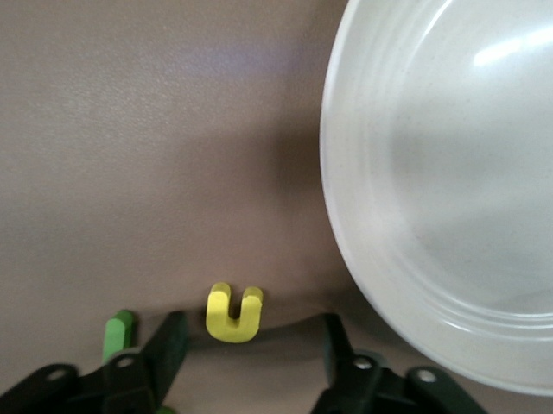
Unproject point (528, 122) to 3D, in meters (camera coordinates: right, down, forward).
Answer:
(0.095, -0.033, 0.126)

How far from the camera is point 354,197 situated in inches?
4.73

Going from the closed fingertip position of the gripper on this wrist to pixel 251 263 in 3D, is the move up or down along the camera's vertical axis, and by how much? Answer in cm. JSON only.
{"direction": "up", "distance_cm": 3.6}

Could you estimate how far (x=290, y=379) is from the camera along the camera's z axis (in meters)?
0.16

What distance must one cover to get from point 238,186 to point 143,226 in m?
0.04

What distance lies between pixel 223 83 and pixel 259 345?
4.54 inches

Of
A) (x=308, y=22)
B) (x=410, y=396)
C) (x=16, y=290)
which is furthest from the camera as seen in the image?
(x=16, y=290)

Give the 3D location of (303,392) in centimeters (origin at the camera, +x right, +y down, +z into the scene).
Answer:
(1.2, 8.9, 16.0)

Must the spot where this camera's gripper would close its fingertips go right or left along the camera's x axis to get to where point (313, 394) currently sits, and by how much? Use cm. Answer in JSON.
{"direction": "right", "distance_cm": 2.7}

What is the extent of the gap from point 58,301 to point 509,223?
0.645 feet

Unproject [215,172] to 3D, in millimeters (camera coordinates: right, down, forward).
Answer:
(-26, -14, 135)

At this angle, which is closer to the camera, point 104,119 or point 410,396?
point 410,396

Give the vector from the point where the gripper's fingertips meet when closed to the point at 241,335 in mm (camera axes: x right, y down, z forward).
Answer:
(-5, -4, -18)

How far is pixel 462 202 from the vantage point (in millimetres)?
132

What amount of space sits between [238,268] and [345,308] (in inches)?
1.99

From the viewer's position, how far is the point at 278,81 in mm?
127

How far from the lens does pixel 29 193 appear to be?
13.8 cm

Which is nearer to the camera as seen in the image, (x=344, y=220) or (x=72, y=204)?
(x=344, y=220)

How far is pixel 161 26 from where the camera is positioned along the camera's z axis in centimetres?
12.3

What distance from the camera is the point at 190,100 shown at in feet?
0.42

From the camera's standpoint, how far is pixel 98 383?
10.9cm

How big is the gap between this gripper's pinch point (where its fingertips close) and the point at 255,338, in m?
0.01

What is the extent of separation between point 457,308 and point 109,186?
0.15m

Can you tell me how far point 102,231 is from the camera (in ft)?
0.46

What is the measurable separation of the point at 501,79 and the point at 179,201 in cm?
13.2

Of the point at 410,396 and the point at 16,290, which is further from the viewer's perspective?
the point at 16,290

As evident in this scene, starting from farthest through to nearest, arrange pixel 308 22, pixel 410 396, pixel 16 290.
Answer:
pixel 16 290
pixel 308 22
pixel 410 396
